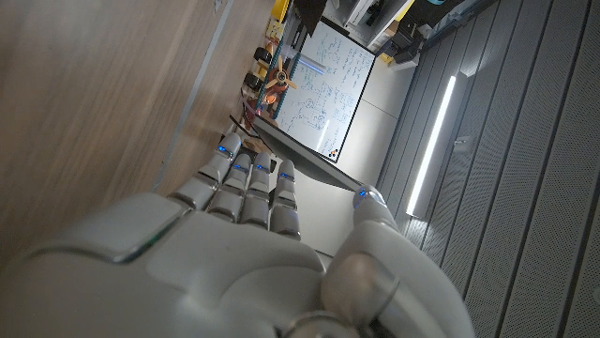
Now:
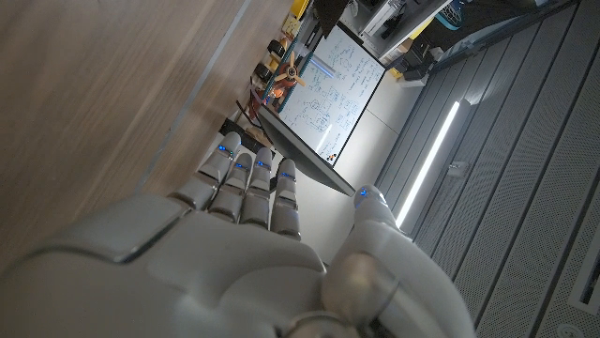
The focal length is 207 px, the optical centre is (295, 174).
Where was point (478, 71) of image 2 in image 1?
[470, 42]
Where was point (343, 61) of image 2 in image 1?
[332, 55]
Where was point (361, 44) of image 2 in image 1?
[347, 35]
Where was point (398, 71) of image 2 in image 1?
[389, 56]
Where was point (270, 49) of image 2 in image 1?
[257, 57]
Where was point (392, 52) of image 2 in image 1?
[379, 37]
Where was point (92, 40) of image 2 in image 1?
[51, 91]
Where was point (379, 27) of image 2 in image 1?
[363, 15]
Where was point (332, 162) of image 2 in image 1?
[334, 158]
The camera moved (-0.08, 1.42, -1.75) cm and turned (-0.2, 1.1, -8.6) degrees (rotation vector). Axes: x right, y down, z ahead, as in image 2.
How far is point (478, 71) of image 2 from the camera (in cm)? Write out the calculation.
In image 1: (470, 42)
Lens distortion: small, but non-square pixels can throw off triangulation
Estimated depth ≈ 206.1 cm
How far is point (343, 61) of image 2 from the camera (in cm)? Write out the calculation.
In image 1: (332, 55)
Lens distortion: small, but non-square pixels can throw off triangulation
Estimated depth ≈ 211.5 cm
